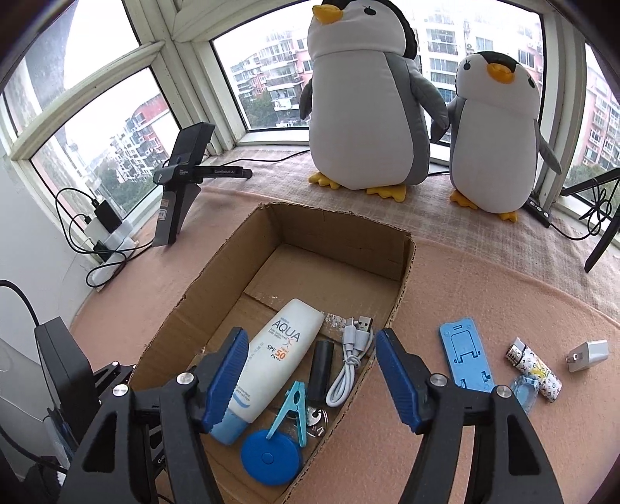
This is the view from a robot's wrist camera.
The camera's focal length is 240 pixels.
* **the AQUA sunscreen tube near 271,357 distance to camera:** 17.9cm
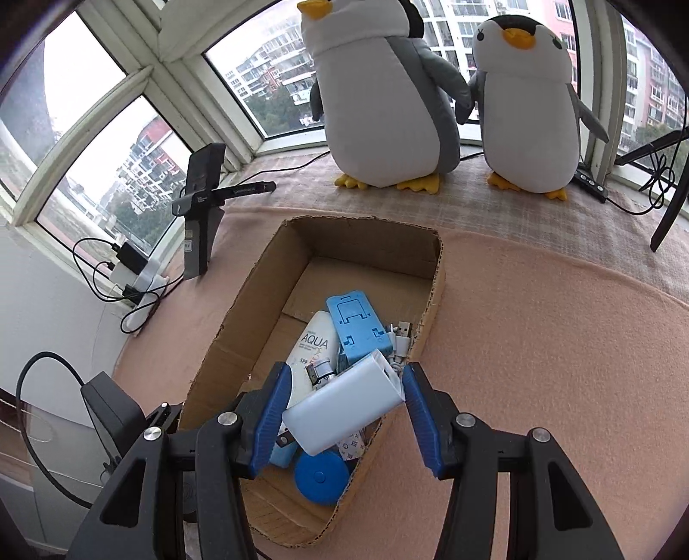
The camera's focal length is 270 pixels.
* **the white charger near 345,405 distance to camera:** 9.6cm
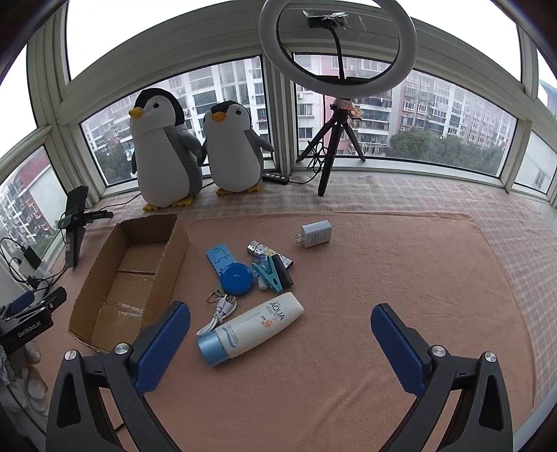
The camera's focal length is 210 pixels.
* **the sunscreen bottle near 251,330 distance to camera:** 24.4cm
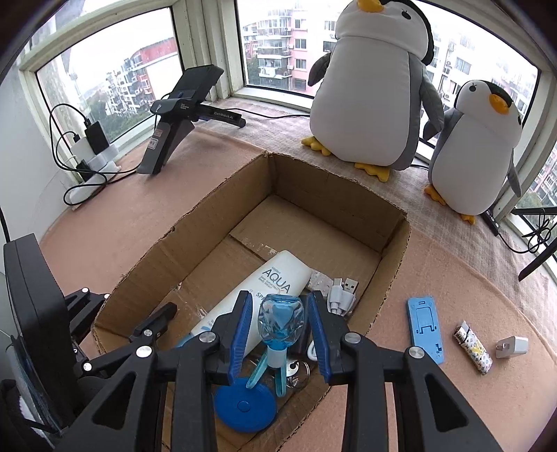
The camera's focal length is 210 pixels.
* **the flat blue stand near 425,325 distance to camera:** 16.7cm
